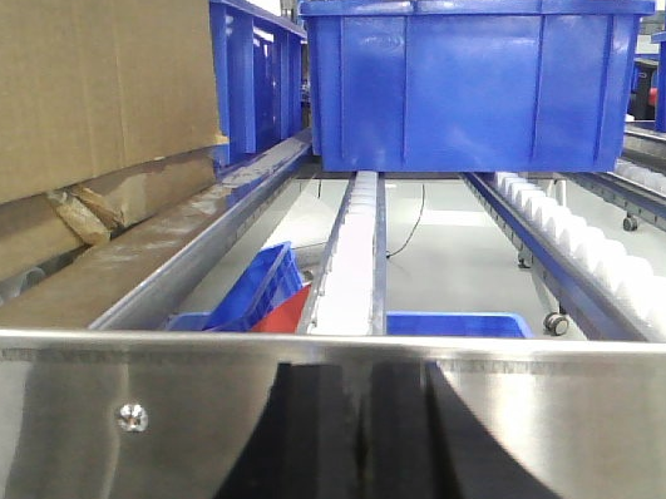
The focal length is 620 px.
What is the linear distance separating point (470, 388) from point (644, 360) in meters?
0.053

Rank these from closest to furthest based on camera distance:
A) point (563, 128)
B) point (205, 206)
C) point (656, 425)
point (656, 425) → point (205, 206) → point (563, 128)

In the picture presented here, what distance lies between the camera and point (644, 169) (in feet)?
2.269

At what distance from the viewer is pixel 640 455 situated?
7.68 inches

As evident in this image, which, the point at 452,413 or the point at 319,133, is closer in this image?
the point at 452,413

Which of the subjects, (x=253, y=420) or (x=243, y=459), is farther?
(x=253, y=420)

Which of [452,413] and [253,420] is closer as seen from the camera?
[452,413]

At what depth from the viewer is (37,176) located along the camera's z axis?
0.300 m

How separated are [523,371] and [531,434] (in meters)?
0.021

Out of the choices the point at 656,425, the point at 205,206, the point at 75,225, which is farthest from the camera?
the point at 205,206

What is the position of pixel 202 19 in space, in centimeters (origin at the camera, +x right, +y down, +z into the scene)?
(-10.2, -18.1, 48.9)

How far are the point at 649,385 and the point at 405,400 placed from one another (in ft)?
0.411

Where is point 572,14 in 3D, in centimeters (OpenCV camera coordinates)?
(24.1, -23.7, 61.8)

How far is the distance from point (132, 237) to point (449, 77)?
400mm

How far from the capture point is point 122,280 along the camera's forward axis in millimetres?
306

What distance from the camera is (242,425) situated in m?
0.204

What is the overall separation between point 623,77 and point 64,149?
56.0 cm

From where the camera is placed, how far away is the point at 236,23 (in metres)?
0.653

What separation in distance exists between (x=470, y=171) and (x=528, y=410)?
514 mm

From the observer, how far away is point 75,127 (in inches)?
12.92

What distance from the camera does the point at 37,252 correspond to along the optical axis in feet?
1.011

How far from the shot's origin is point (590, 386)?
194mm

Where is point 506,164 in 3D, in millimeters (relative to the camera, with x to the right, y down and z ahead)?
(191, -94, 679)
